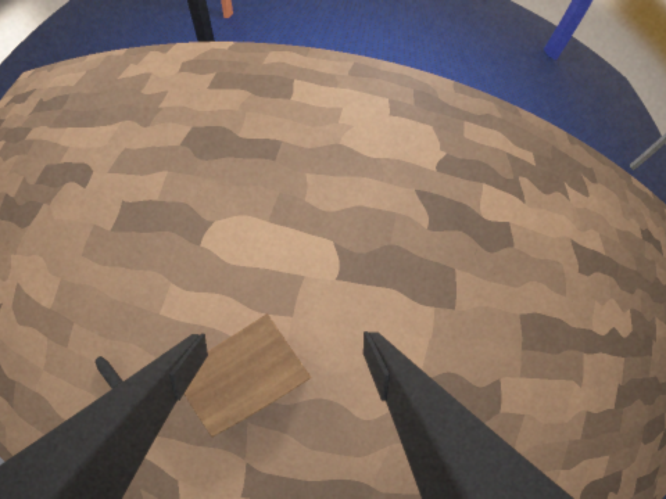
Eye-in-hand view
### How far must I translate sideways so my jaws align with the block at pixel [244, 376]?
Close to 2.9 cm left.

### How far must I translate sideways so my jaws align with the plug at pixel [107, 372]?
Close to 14.9 cm left.

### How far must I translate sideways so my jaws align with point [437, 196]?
Close to 13.6 cm right.

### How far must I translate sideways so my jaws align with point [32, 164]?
Close to 37.1 cm left.

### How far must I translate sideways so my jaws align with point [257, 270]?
Close to 2.9 cm left.

